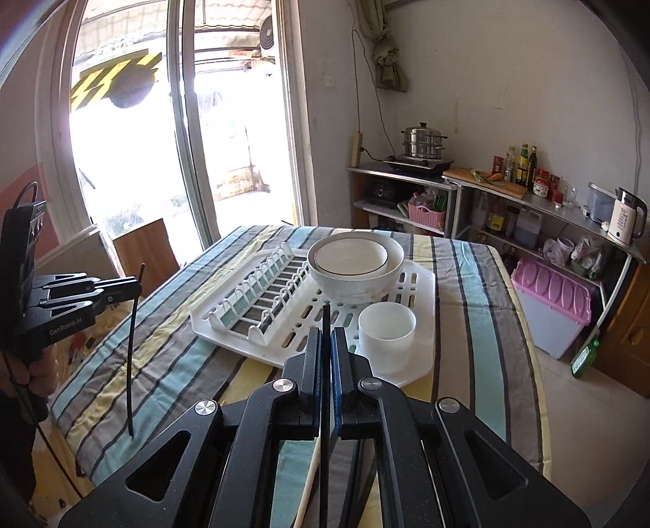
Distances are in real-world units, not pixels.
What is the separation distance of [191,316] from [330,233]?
0.394 meters

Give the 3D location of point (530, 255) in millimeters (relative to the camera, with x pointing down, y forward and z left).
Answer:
(-102, 1121, -1251)

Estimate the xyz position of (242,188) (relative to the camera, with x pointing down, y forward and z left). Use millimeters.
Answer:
(-1242, 3410, 1185)

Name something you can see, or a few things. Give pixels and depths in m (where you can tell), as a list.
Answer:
- black chopstick [326, 321]
- white cup [386, 330]: 0.298 m

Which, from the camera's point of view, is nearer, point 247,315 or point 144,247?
point 247,315

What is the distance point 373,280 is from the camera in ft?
1.103

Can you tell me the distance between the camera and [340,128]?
1371 millimetres

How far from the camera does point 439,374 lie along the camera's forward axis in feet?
0.924

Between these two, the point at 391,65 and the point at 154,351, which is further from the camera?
the point at 391,65

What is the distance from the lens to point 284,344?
1.131 ft

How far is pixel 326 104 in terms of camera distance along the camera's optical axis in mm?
1251

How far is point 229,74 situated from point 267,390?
351.3 centimetres

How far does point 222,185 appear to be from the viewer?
305.0cm

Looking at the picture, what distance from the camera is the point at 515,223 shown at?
113.5 cm

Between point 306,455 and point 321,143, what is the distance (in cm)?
149.4

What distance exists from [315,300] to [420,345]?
19.6cm

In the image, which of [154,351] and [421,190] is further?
[421,190]

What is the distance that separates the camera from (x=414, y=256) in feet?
1.726
